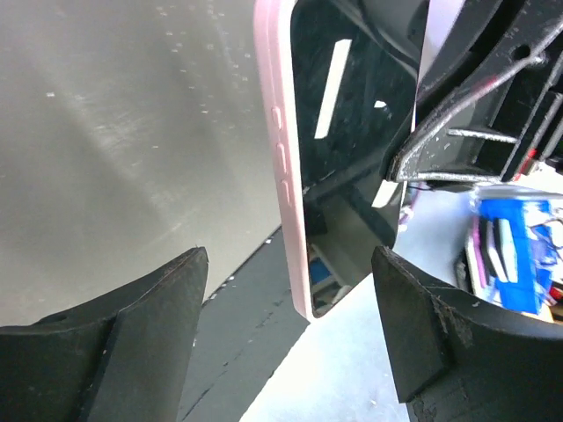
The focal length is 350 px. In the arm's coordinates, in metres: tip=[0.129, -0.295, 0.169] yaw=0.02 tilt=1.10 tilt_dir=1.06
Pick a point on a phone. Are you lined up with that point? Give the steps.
Phone: pixel (339, 61)
Where the gripper would land if lowered vertically: (288, 255)
Error right in the picture ≈ -0.019 m, ignoring height (the point only appears right of the landing spot because of the viewpoint)
Error up in the picture ≈ 0.065 m
Picture right, in the arm's axes = (cos(yaw), sin(yaw)) = (cos(0.02), sin(0.02)) = (1.000, 0.020)
Picture up, in the arm's axes = (-sin(yaw), cos(yaw)) = (-0.020, 1.000)
Move = error right * picture right + error up * picture up = -0.019 * (1.000, 0.020) + 0.065 * (-0.020, 1.000) = (-0.020, 0.065) m
New position = tip + move = (0.129, -0.295) + (-0.020, 0.065) = (0.109, -0.230) m
Length of the move = sqrt((-0.020)^2 + 0.065^2) = 0.068 m
Lined up (within 0.02 m)? 0.068 >= 0.02, so no
